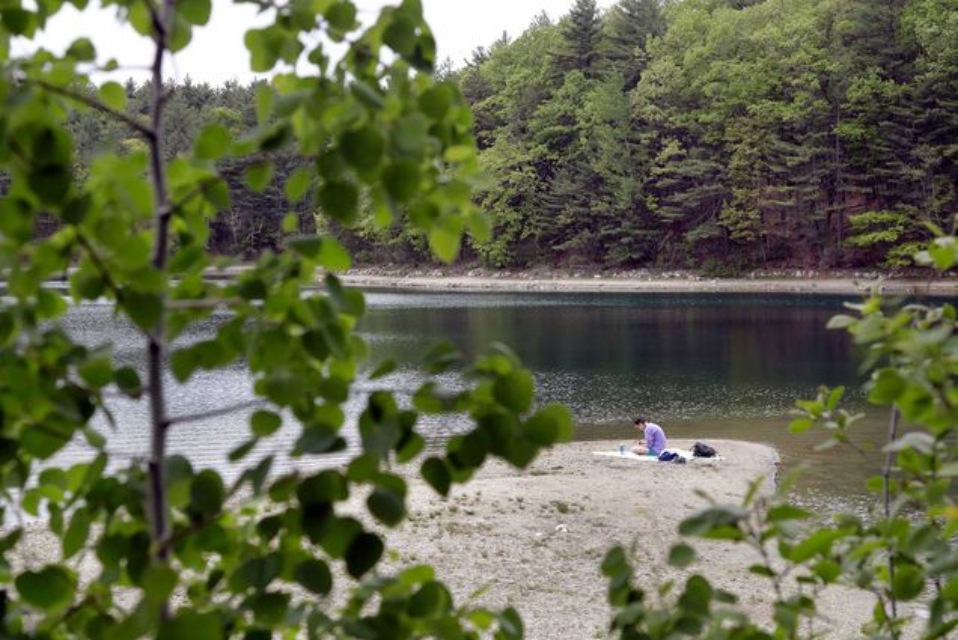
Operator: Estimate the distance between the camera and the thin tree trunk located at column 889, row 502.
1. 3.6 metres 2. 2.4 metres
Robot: 2
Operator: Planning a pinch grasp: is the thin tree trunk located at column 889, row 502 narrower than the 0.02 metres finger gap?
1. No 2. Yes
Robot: 2
